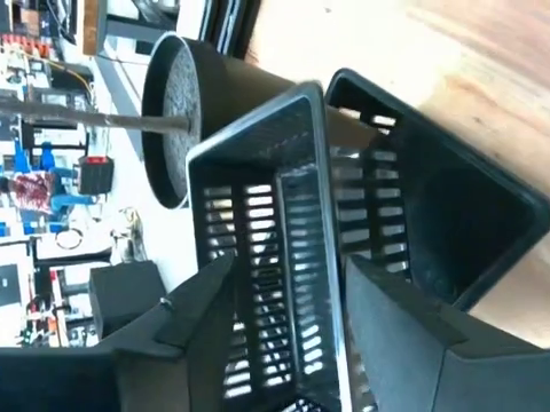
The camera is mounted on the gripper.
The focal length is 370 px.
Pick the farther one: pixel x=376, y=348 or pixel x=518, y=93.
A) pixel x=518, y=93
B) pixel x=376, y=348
A)
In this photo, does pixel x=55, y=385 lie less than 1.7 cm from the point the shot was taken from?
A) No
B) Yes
A)
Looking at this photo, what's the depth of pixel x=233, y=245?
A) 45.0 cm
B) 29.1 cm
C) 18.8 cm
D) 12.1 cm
C)
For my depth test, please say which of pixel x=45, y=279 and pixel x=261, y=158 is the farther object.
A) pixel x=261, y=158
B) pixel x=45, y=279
B)
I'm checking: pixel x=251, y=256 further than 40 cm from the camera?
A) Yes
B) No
B)
